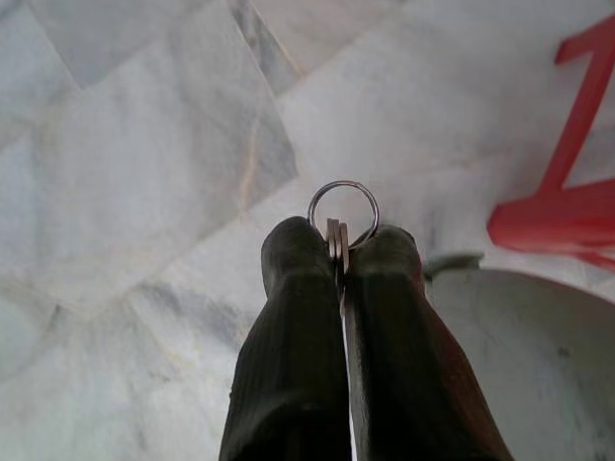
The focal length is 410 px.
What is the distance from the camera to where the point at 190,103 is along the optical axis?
645 mm

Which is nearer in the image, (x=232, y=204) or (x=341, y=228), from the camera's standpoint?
(x=341, y=228)

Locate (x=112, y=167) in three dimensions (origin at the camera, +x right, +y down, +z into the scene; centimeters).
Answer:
(-31.6, -10.2, 65.6)

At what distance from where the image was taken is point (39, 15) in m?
0.671

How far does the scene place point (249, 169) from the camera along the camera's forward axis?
0.634 meters

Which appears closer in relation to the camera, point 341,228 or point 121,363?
point 341,228

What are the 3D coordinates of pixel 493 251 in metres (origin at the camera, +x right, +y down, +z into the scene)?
(0.274, 0.031, 0.598)

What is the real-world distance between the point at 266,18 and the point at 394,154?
296mm

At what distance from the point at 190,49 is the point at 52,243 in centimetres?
39.1

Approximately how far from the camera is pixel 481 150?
1.987ft

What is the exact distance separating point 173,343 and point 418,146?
0.492 metres

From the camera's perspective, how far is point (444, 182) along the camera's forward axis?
60.9cm

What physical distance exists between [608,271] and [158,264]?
0.678 metres

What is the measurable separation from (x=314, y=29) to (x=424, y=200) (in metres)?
0.316

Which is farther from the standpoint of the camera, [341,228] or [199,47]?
[199,47]

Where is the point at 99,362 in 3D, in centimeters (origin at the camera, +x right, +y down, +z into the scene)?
(-34.2, 21.7, 66.1)

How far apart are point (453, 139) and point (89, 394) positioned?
71.1 cm

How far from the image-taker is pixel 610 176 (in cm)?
57.6

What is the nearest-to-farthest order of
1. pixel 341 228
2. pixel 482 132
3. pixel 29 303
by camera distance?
pixel 341 228 → pixel 482 132 → pixel 29 303

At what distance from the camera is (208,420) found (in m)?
0.642

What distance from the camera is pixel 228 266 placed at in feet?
2.090

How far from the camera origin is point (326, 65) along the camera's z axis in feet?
2.067

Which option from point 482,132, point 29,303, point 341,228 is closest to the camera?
point 341,228
